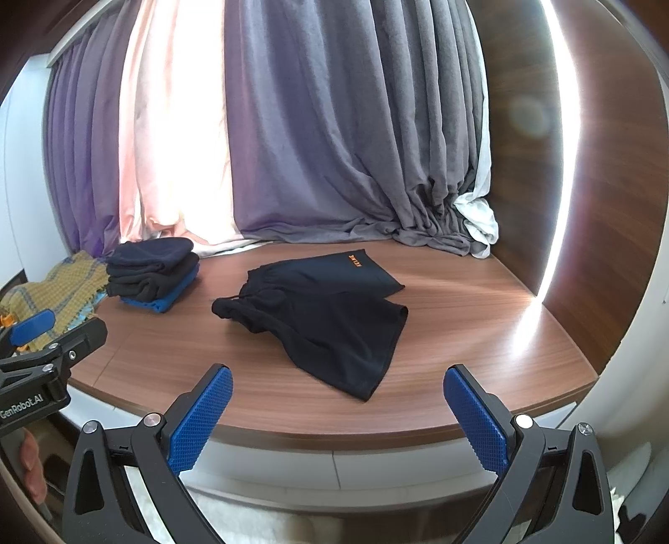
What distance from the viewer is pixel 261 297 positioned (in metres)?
0.489

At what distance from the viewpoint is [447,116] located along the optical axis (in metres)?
0.495

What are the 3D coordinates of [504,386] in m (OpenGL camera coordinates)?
(0.246, -0.148, -0.308)

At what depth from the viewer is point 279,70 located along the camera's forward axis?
21.03 inches

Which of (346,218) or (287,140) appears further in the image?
(346,218)

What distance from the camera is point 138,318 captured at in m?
0.505

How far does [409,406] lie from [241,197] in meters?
0.749

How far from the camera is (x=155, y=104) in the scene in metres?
0.481

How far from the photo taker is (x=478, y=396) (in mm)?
79

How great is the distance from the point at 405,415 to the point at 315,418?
0.116 metres

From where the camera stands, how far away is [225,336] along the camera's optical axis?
1.481ft

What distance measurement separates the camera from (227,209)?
31.11 inches

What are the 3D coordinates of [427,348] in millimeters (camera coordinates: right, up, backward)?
(144, -101, -399)

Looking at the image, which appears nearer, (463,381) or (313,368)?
(463,381)

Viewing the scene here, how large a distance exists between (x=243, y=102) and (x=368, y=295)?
24.73 inches

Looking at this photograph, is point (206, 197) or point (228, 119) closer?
point (228, 119)

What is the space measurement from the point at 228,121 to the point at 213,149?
9.9cm
